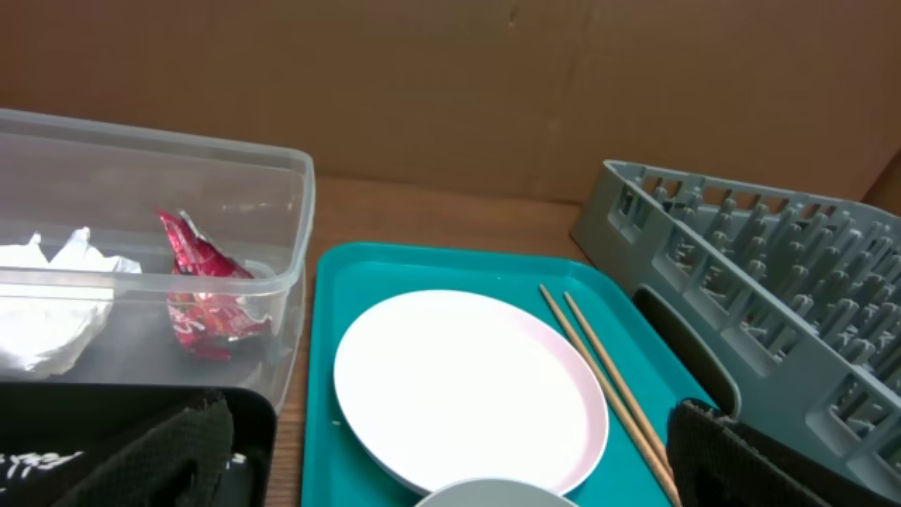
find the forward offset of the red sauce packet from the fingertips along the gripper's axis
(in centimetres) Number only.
11.6
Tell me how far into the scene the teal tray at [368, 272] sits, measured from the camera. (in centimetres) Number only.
42.2
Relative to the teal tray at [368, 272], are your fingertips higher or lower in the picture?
lower
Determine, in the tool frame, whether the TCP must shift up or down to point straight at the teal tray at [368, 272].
down
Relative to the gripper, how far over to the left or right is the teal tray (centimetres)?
left: 7.7
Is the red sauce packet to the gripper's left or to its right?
left
